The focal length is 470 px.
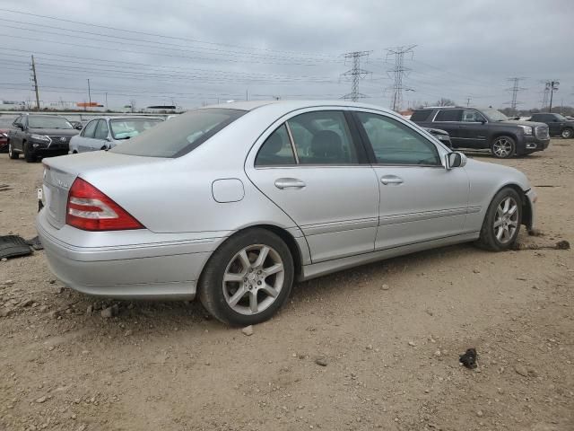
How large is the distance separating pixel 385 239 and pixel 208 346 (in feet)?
5.43

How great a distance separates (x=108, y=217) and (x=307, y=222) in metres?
1.31

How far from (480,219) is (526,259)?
23.7 inches

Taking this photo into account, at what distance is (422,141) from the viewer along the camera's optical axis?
13.7 feet

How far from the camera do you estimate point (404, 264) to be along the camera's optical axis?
174 inches

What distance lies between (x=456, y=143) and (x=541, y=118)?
18.1m

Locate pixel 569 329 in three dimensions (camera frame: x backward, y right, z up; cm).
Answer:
(-318, 190, -77)

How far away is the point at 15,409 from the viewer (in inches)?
91.5

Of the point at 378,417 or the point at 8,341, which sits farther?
the point at 8,341

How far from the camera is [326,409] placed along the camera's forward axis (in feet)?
7.80

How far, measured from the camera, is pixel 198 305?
11.5 feet

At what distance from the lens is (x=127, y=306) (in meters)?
3.43

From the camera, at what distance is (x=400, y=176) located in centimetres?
384

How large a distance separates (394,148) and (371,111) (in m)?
0.36

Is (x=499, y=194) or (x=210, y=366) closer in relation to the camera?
(x=210, y=366)

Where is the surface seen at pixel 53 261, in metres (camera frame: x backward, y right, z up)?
(-2.89, -1.43, -0.28)

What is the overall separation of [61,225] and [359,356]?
1.97 m

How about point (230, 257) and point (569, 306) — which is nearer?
point (230, 257)

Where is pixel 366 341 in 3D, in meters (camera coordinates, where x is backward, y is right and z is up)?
(-3.03, 0.51, -0.81)

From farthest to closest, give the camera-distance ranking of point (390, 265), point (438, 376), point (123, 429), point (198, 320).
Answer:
point (390, 265) > point (198, 320) > point (438, 376) > point (123, 429)

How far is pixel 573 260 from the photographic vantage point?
4.57 m

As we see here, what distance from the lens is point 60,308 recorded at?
3.41 metres

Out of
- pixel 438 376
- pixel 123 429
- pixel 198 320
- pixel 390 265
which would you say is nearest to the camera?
pixel 123 429
